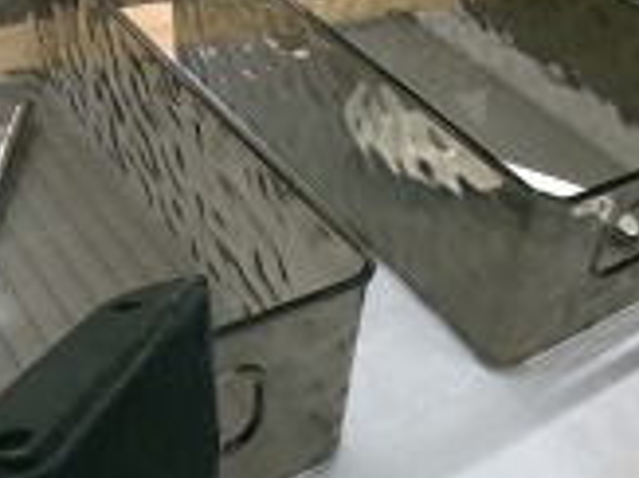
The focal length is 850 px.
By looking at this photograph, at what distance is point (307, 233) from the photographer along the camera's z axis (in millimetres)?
245

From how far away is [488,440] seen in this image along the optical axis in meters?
0.272

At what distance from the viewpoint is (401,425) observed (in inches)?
10.84

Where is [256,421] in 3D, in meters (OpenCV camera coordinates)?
(-0.015, 0.048, 0.227)

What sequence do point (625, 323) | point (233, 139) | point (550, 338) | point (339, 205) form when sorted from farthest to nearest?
point (339, 205), point (625, 323), point (550, 338), point (233, 139)

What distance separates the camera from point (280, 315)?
20.5 centimetres

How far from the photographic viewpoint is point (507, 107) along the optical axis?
44.3cm

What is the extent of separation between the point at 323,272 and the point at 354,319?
0.98 inches

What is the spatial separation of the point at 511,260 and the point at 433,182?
4.1 centimetres

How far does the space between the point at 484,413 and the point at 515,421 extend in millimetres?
11

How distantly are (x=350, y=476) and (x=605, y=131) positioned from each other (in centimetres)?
23.6

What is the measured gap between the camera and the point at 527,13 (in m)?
0.435

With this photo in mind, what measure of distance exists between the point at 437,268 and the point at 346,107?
0.070 meters

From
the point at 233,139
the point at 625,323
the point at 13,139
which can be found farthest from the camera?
the point at 13,139

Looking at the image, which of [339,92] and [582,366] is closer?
[582,366]

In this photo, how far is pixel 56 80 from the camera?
0.403 meters

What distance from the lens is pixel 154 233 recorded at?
0.339 m

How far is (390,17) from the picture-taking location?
51.1 centimetres

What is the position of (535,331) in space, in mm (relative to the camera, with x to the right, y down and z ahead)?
(75, 32, 287)

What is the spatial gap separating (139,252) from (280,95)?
0.294ft

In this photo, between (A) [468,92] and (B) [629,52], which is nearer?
(B) [629,52]

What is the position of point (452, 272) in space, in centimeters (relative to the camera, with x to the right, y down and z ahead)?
(4.8, 1.2, 30.0)
